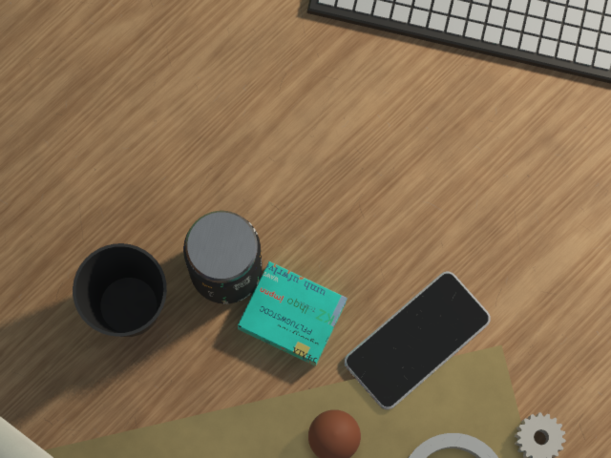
What depth would a depth sensor at the camera report for the jar at (223, 257) in m? Tell me briefly. Answer: Approximately 1.64 m.
Measure the straight-line distance from the jar at (223, 257) to the spot at (143, 181). Answer in m. Tell me briefly. Answer: approx 0.18 m
Tell me if the box at (292, 313) is nearer to the camera than 1 m. Write 1 for yes and 0 for no. Answer: 0
distance from camera to the cup at (119, 290) in m? Tell me briefly. Answer: Roughly 1.76 m.
What's the camera's distance to the spot at (242, 296) in m? Tell me briefly. Answer: Depth: 1.74 m.
The gear at (541, 426) from the cup at (119, 290), distance in m? Tell me briefly. Answer: Somewhere around 0.43 m.
